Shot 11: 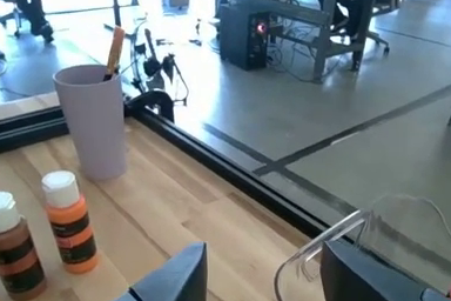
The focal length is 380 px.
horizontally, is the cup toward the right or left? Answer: left
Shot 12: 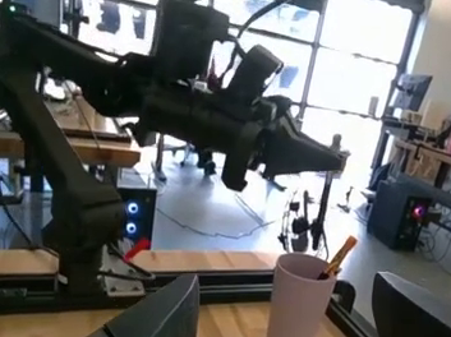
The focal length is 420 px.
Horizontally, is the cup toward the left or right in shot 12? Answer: right
